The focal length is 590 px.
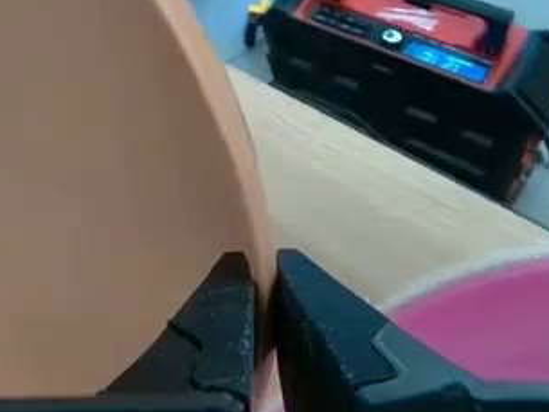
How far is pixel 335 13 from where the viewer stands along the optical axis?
1.048 meters

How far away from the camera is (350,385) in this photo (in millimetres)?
64

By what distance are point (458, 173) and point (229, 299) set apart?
1.117 metres

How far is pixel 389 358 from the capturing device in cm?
6.9

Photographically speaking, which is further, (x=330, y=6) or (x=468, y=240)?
(x=330, y=6)

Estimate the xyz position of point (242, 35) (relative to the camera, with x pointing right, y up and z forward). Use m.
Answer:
(-0.091, 0.467, 1.572)

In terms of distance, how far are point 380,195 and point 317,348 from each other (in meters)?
0.150

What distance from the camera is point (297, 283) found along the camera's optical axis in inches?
3.57

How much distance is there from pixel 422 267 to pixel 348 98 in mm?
987

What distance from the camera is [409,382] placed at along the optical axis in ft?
0.210

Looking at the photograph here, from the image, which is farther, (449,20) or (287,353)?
(449,20)

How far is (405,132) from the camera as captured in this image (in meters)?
1.134

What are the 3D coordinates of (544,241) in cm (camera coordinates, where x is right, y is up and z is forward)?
(8.7, -1.1, 20.1)

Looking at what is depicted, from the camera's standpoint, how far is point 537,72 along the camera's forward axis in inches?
36.30

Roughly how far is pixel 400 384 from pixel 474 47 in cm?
98.9

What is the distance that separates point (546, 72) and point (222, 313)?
0.972 metres

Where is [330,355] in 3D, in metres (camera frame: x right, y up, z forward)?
(0.006, -0.017, 0.070)

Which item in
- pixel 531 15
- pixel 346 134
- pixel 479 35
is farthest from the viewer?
pixel 531 15

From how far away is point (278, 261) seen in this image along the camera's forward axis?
0.101 meters

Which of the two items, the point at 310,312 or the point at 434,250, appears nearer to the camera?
the point at 310,312

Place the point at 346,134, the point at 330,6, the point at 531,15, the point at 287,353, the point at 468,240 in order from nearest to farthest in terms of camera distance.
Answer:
the point at 287,353 < the point at 468,240 < the point at 346,134 < the point at 330,6 < the point at 531,15

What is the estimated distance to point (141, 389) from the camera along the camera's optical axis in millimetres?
59
